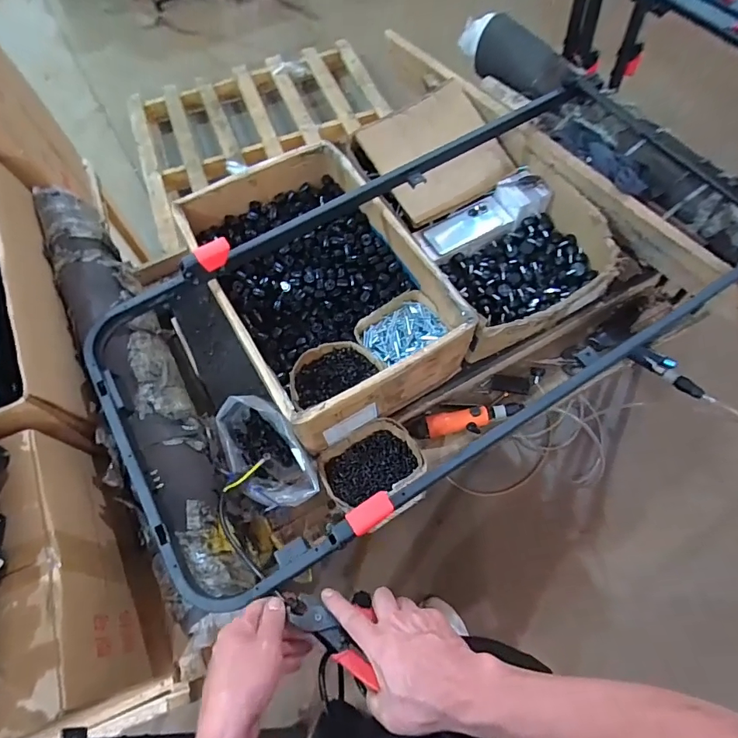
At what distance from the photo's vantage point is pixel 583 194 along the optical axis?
914 mm

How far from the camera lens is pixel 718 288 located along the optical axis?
0.740 metres

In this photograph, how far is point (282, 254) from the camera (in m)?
0.936

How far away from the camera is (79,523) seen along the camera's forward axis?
61.6 cm

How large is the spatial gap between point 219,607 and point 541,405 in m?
0.484

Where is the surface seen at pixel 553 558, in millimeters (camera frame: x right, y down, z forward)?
(546, 560, 1357)

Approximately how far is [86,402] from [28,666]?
0.360 metres

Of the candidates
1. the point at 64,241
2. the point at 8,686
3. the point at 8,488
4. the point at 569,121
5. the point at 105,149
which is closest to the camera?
the point at 8,686

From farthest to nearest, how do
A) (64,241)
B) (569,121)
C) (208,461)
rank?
1. (569,121)
2. (64,241)
3. (208,461)

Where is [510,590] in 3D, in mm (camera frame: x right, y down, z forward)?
(417, 649, 1346)

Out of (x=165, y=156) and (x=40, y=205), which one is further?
(x=165, y=156)

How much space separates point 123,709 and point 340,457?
499mm

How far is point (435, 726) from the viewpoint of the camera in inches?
16.26

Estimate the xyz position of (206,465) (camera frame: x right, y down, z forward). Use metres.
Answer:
(-0.252, 0.150, 0.711)

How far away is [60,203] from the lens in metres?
0.883

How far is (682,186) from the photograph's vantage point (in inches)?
33.60

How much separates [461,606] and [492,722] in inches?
40.67

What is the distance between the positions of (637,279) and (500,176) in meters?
0.385

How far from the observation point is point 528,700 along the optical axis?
0.399 m

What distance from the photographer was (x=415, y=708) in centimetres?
42.1

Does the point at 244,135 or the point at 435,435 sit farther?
the point at 244,135

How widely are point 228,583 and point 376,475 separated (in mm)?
293

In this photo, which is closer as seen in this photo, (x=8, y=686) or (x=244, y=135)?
(x=8, y=686)
